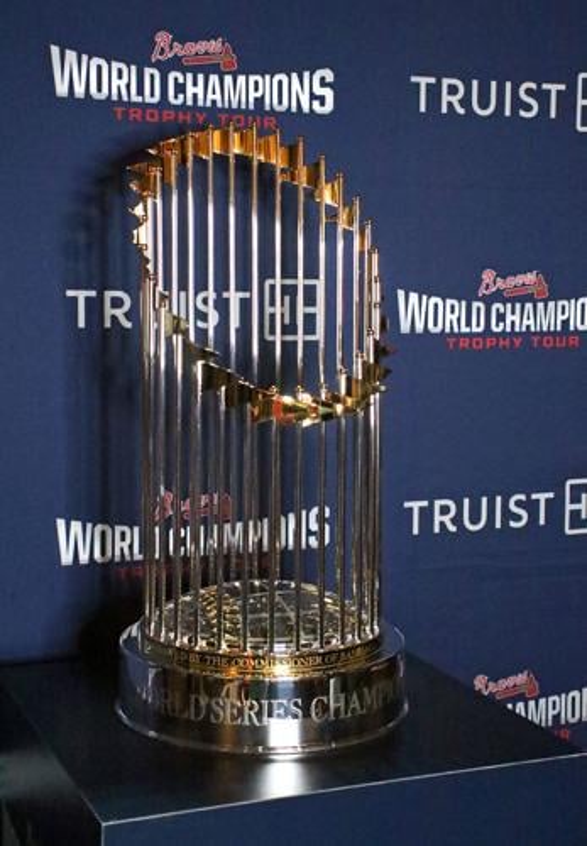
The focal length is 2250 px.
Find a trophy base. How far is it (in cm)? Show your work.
Location: (259, 701)
Edge pixels: (120, 697), (405, 704)
Apparent span = √((405 − 120)² + (704 − 697)²) = 285 px
Real span ≈ 26.9 cm
Depth = focal length × real span / apparent span = 2250 × 26.9 / 285 = 212.4 cm
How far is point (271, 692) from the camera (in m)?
2.114
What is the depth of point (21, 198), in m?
2.354
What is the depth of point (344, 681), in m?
2.137
